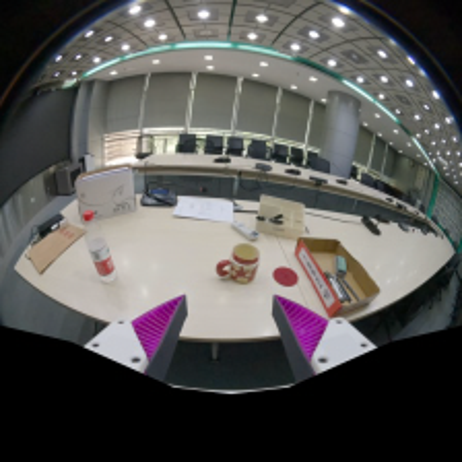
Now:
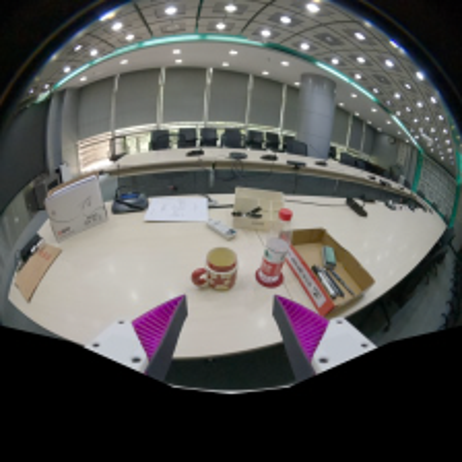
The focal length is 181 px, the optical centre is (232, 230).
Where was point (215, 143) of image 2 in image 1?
[241, 153]
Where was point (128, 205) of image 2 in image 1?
[157, 199]
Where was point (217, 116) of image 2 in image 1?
[245, 126]
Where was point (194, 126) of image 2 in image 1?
[221, 134]
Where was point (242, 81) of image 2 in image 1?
[271, 93]
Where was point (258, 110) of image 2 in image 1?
[285, 124]
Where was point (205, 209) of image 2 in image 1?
[231, 211]
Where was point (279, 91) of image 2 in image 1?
[306, 107]
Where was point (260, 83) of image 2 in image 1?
[289, 97]
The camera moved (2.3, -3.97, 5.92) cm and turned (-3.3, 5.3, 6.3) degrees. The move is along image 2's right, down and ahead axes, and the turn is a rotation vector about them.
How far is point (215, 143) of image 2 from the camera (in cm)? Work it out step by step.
Match in image 1: (241, 153)
Lens distortion: too large to triangulate
Depth ≈ 471.0 cm
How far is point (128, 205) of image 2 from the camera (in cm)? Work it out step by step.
Match in image 1: (157, 199)
Lens distortion: too large to triangulate
Depth ≈ 79.5 cm
